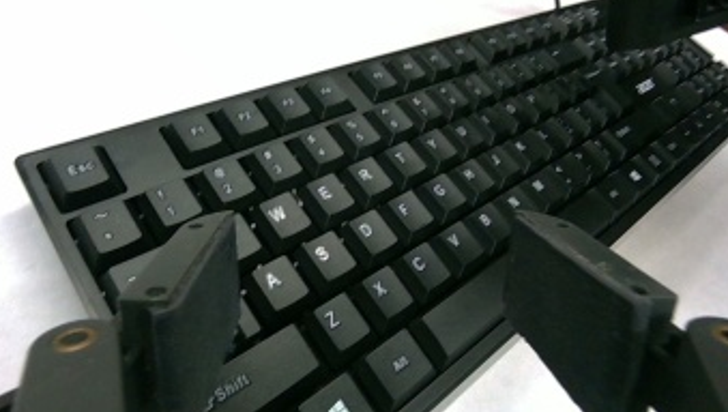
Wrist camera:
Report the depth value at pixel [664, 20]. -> ~0.140 m
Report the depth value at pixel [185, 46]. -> ~0.208 m
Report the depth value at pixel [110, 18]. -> ~0.202 m
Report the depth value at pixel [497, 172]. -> ~0.198 m
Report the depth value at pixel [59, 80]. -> ~0.174 m
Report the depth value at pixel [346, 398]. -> ~0.126 m
